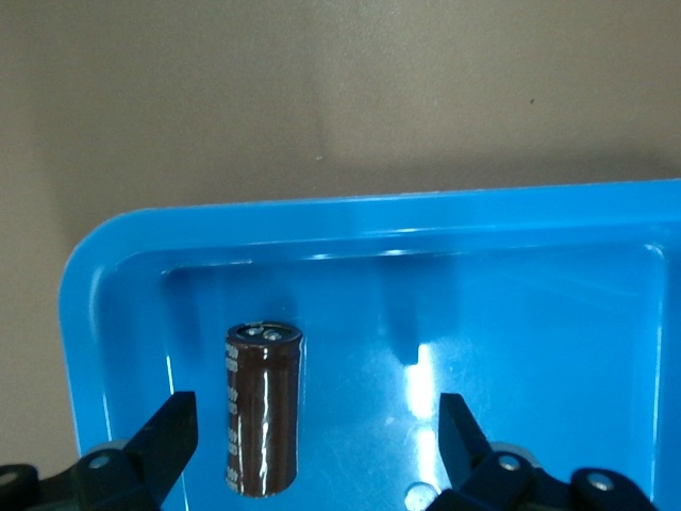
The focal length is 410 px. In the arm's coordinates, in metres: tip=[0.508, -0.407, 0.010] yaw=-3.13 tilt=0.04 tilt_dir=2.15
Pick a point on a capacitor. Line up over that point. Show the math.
Capacitor: at (263, 409)
Going straight down, the gripper lands at: (319, 397)
Offset right in the image ≈ -0.020 m
Offset up in the image ≈ 0.009 m (measured in the arm's xy plane; from this camera angle, the point appears below the landing spot)
Image right, in the arm's axes = (cos(yaw), sin(yaw)) = (cos(-3.13), sin(-3.13)) = (-1.000, -0.012)
Image up, in the arm's axes = (-sin(yaw), cos(yaw)) = (0.012, -1.000)
Move = offset right · image right + offset up · image up = -0.020 · (-1.000, -0.012) + 0.009 · (0.012, -1.000) = (0.020, -0.009) m
New position = tip + move = (0.508, -0.407) + (0.020, -0.009) = (0.528, -0.416) m
Length of the move = √(0.020² + (-0.009)²) = 0.022 m
Lined up to begin with (within 0.02 m)? 0.022 ≥ 0.02, so no
